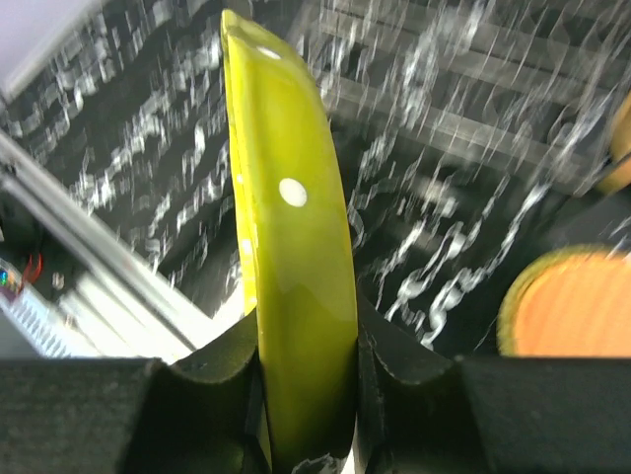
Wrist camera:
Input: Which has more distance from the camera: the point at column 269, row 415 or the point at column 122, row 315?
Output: the point at column 122, row 315
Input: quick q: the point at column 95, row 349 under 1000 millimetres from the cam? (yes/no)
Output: yes
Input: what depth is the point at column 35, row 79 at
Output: 605 millimetres
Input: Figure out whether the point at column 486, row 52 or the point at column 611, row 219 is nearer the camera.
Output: the point at column 611, row 219
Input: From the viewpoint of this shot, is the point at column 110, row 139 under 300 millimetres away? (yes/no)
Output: no
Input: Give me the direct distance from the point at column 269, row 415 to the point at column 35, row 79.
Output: 744 millimetres
